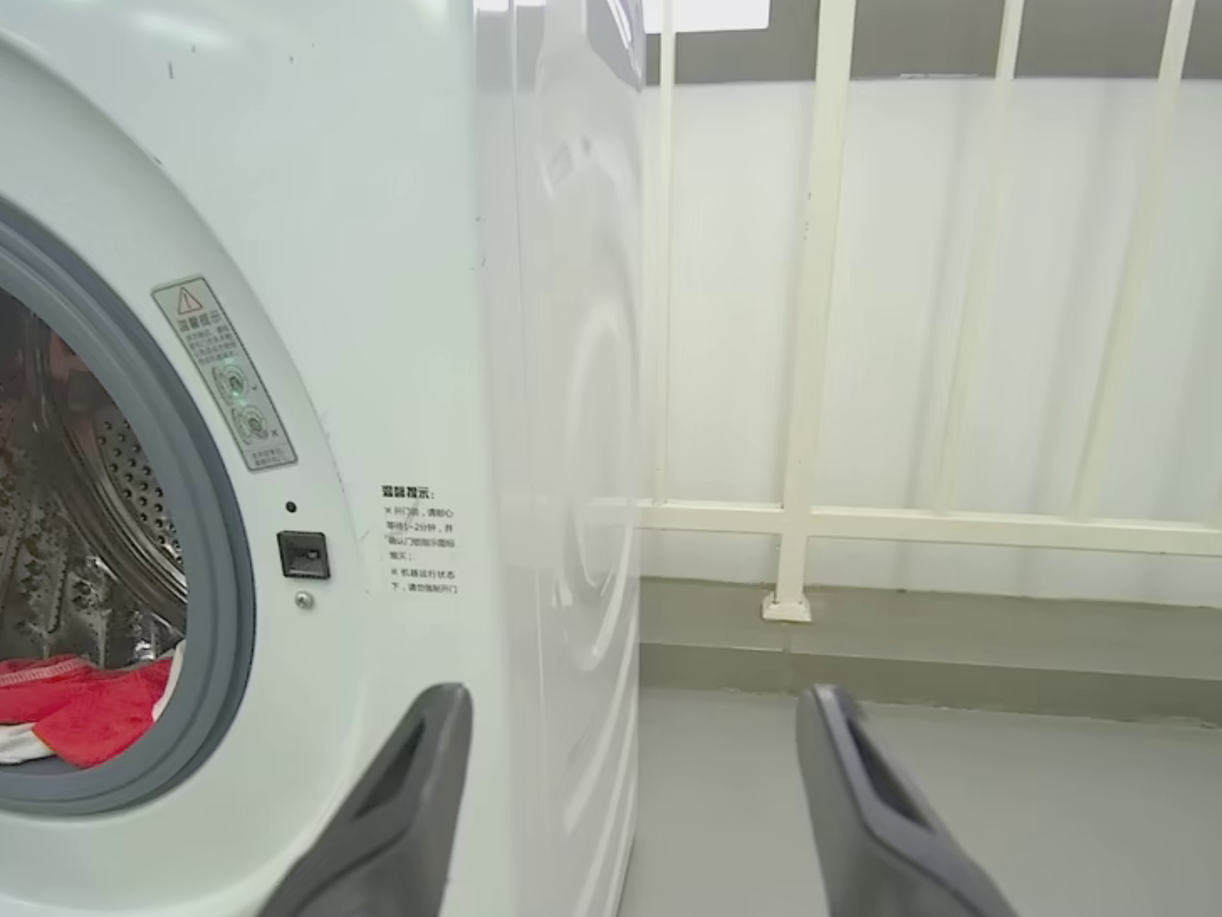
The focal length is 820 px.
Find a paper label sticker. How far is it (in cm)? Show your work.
Position in the image: (185, 301)
Endpoints: (176, 283), (280, 465)
Apparent size = √((280 − 176)² + (465 − 283)²) = 210 px
True size ≈ 8.0 cm
Depth = focal length × true size / apparent size = 820 × 8.0 / 210 = 31.2 cm
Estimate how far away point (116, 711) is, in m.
0.46
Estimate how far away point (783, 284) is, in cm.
103.6
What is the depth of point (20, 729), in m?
0.47
